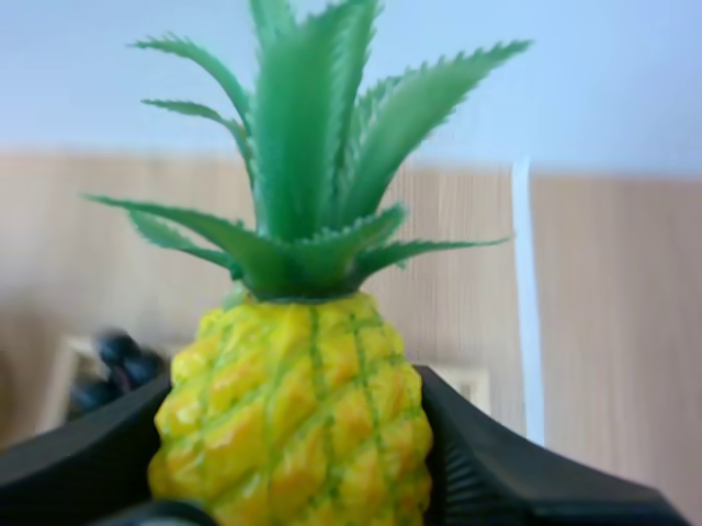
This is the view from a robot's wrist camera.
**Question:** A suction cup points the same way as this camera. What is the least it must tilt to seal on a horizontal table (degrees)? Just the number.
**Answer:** 17

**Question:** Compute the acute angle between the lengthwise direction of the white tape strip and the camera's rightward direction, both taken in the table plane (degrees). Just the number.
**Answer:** 87

